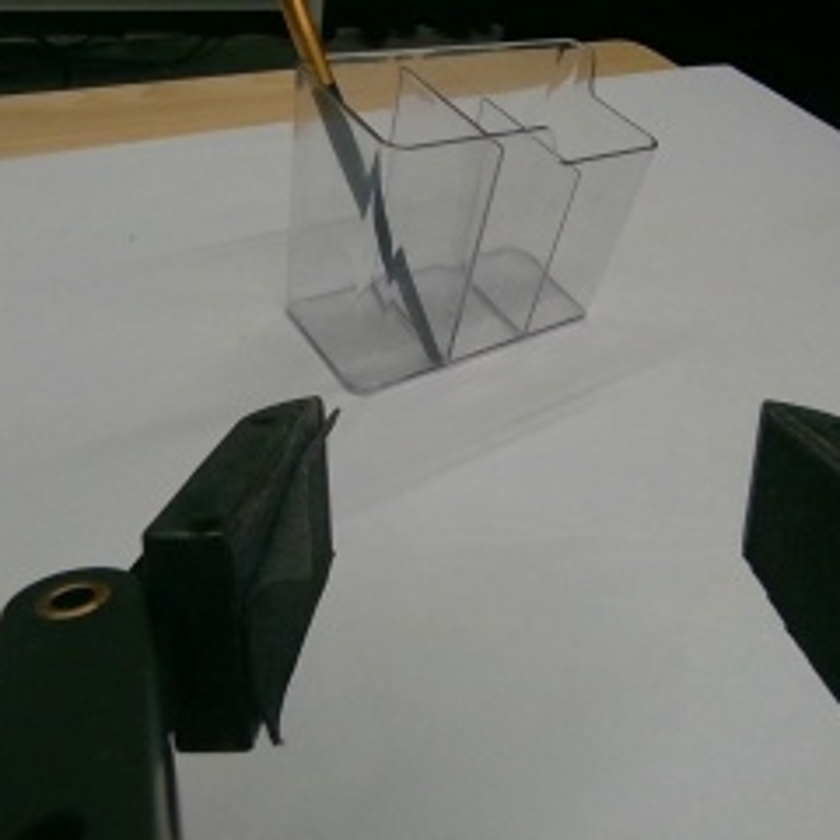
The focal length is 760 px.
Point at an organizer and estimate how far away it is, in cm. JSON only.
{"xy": [467, 173], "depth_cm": 23.6}
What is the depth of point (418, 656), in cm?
21.8
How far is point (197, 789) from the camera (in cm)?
18.0
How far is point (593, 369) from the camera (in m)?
0.329
